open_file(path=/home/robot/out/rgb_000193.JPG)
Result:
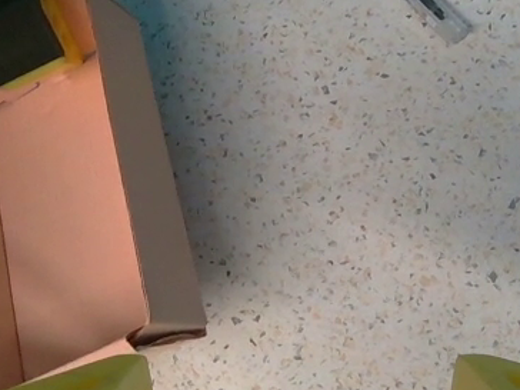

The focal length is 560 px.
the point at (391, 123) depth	250 millimeters
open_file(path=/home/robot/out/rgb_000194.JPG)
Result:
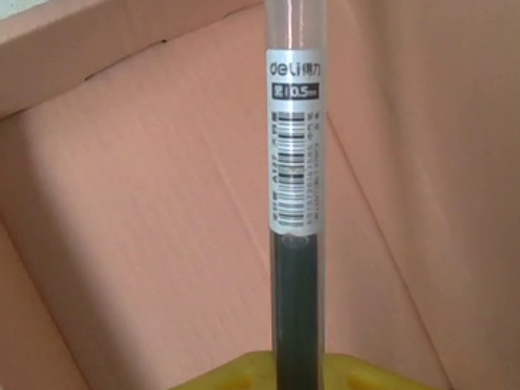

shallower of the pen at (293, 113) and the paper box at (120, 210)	The pen
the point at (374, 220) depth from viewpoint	178 millimeters
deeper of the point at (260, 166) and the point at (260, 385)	The point at (260, 166)
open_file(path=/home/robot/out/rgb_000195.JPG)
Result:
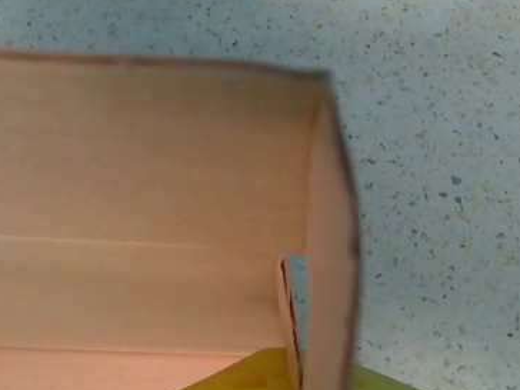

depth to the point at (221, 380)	81 millimeters
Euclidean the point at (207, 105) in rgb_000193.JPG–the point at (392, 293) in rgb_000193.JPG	127 millimeters
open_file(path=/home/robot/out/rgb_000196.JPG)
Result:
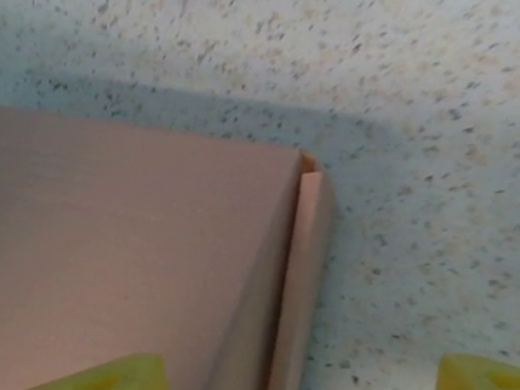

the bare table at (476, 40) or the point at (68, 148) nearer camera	The point at (68, 148)
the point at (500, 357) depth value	171 millimeters
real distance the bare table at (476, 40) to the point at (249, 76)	86 millimeters
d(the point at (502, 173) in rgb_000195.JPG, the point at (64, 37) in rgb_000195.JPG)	208 millimeters
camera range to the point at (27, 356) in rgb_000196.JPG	129 millimeters
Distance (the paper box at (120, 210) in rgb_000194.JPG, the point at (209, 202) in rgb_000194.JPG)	26 millimeters
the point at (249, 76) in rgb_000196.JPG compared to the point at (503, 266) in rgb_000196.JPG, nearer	The point at (503, 266) in rgb_000196.JPG
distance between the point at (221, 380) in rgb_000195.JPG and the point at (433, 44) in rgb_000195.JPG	222 millimeters
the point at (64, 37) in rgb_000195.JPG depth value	262 millimeters
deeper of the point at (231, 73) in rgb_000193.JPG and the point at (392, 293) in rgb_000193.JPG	The point at (231, 73) in rgb_000193.JPG
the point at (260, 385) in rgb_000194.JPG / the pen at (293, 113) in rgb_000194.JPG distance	38 millimeters
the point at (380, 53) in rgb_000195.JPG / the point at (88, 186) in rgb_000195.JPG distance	201 millimeters
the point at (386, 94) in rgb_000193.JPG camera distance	254 millimeters
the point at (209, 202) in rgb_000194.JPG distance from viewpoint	170 millimeters
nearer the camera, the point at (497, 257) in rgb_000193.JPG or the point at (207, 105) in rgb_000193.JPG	The point at (497, 257) in rgb_000193.JPG
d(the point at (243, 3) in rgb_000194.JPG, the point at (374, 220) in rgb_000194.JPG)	78 millimeters
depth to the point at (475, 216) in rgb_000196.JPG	183 millimeters
